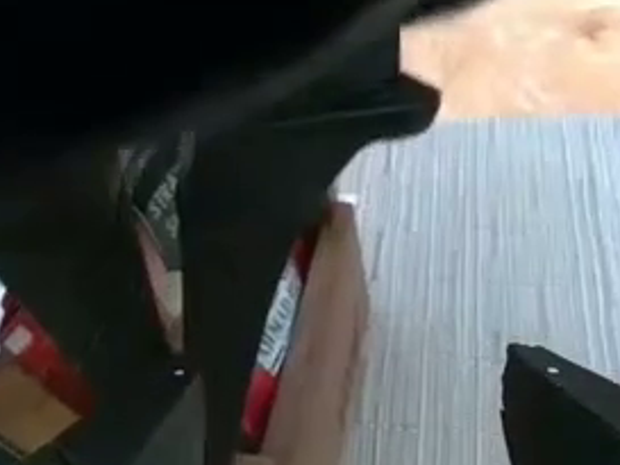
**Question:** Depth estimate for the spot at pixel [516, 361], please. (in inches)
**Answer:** about 4.0 inches

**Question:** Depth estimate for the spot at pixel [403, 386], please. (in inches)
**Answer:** about 8.8 inches

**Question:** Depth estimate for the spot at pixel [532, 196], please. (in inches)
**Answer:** about 10.6 inches

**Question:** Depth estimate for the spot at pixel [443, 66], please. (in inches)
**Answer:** about 13.1 inches

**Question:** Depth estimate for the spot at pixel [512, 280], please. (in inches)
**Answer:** about 9.7 inches

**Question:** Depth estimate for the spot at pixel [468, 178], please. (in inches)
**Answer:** about 11.0 inches

